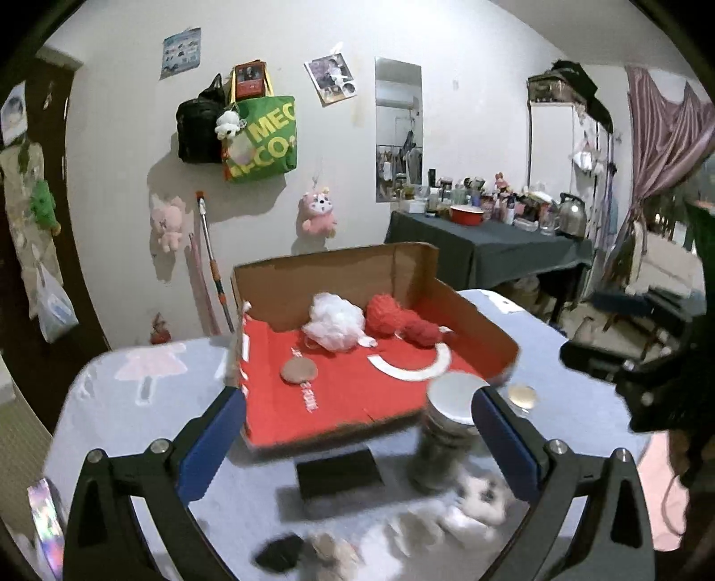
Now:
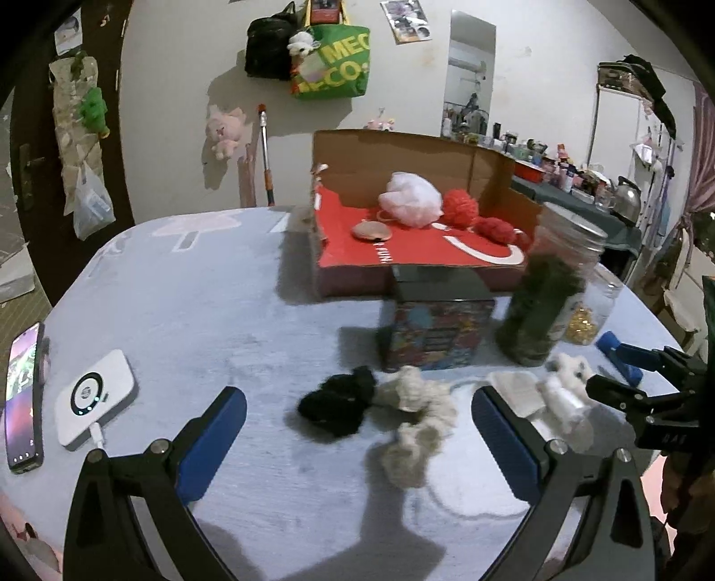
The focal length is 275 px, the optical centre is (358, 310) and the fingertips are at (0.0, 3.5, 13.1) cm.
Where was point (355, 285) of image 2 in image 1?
[285, 446]
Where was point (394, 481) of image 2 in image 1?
out of view
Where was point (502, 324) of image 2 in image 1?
[412, 459]
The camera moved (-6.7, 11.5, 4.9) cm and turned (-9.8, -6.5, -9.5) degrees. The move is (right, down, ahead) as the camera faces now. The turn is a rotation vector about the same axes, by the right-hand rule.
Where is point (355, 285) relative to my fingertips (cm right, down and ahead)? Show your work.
In image 1: (285, 446)
Lens distortion: too large to triangulate
Depth: about 24.5 cm
Right of the camera = (x - centre x) * depth / focal length = (355 - 358) * 24.5 / 275 = -0.3 cm
Down from the camera = (y - centre y) * depth / focal length = (285 - 310) * 24.5 / 275 = -2.2 cm
From the fingertips = (right, down, depth) - fingertips = (-0.3, -2.2, 24.5) - (0.0, 3.5, 13.1) = (-0.3, -5.7, 11.4) cm
If I closed now, would that point be between the fingertips? no
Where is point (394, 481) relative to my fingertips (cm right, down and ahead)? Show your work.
In image 1: out of view, so can't triangulate
Depth: about 12.2 cm
Right of the camera: about 1.9 cm
Down from the camera: about 8.9 cm
From the fingertips = (right, down, depth) - fingertips = (1.9, 8.9, 12.2) - (0.0, 3.5, 13.1) = (1.9, 5.4, -0.9) cm
If I closed now, would that point be between the fingertips? no
